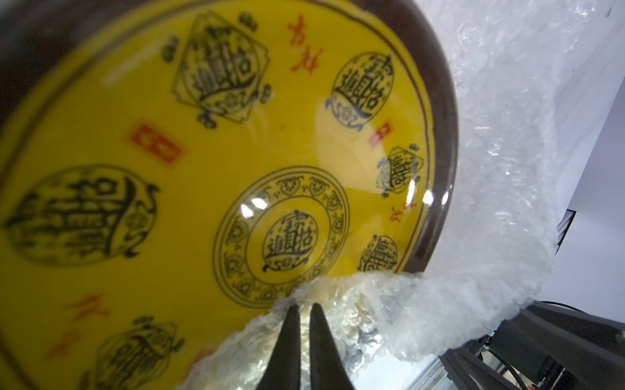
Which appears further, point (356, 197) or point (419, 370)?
point (419, 370)

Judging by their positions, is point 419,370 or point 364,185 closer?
point 364,185

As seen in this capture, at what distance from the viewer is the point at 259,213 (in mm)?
66

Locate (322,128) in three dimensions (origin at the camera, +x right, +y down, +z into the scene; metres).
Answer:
(0.004, -0.018, 0.067)

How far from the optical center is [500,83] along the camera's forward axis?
0.112 meters

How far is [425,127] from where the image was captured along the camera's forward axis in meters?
0.089

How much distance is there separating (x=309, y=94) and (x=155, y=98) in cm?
3.7

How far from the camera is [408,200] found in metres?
0.101

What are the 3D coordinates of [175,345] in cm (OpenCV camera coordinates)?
(-4.1, 4.4, 6.7)

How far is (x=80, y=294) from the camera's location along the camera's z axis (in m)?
0.050

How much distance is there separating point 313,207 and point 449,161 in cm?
7.5

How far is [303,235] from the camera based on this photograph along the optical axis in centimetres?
7.8

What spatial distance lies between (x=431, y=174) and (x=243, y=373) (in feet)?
0.367

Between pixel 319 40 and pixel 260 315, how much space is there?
0.086m

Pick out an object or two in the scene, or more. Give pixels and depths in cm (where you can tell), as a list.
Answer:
- yellow plate (202,169): 5.4 cm
- bubble wrap (490,202)

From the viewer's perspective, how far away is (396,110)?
0.256 ft

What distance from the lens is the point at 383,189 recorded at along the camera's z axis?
90 mm
